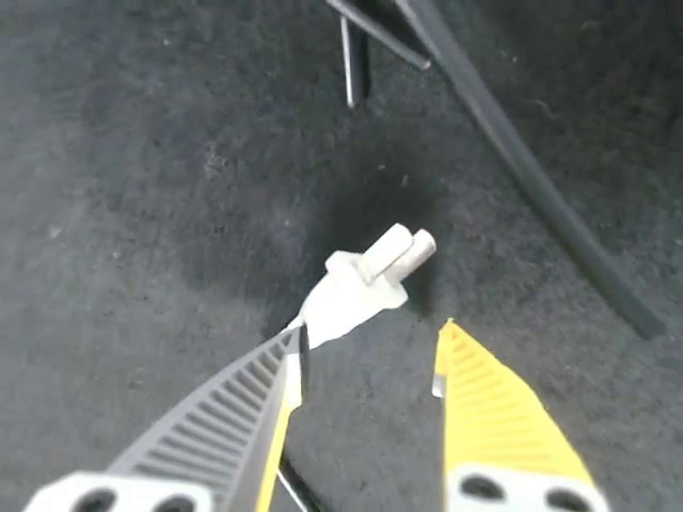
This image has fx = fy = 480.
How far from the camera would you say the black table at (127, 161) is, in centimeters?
About 11.1 centimeters.
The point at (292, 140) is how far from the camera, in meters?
Somewhere near 0.109 meters.
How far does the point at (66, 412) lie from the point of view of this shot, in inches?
5.6 inches, roughly.
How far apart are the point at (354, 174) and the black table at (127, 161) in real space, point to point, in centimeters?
Somewhere around 5.2 centimeters.
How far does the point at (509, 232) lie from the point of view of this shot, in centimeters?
11.8 centimeters from the camera.
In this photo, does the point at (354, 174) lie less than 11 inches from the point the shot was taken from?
yes
